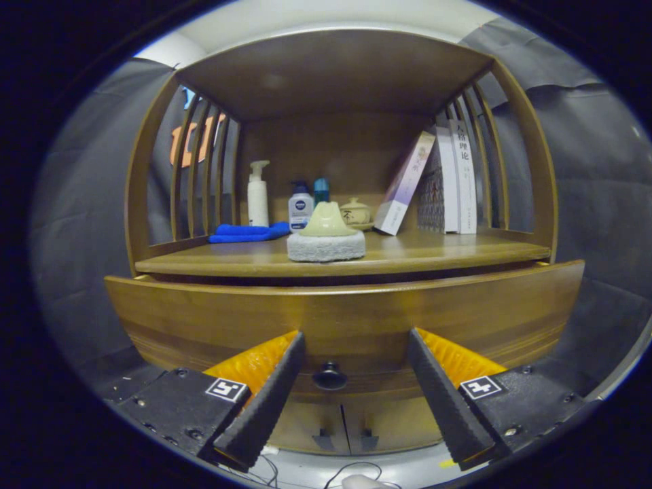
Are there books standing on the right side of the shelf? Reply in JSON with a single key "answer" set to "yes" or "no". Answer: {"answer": "yes"}
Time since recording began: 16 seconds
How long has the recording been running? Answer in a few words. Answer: 16 seconds
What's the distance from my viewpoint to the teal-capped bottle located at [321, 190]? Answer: 47.5 centimeters from the camera.
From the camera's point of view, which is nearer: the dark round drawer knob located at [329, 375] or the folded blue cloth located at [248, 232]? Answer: The dark round drawer knob is closest.
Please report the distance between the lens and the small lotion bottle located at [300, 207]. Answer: Roughly 49.2 centimeters from the viewpoint.
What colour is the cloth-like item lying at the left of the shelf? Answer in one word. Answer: Blue
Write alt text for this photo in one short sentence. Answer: A two-jawed gripper faces a wooden cabinet with bottles, books and other items on its shelf.
